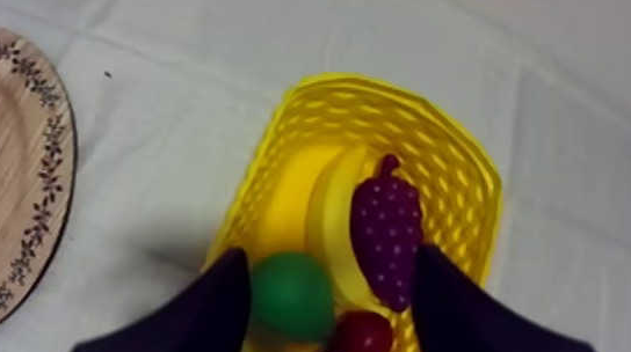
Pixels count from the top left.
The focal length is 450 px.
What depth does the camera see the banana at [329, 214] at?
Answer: 0.350 m.
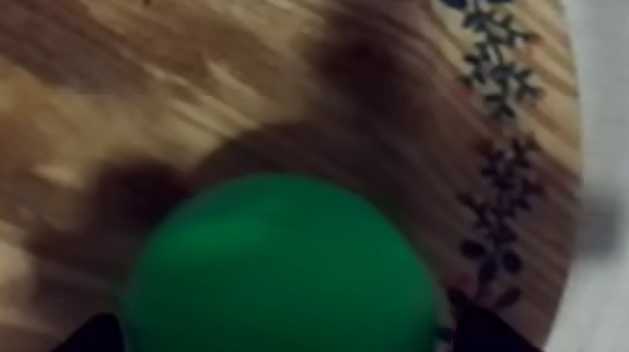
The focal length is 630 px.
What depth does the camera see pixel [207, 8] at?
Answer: 0.139 m.
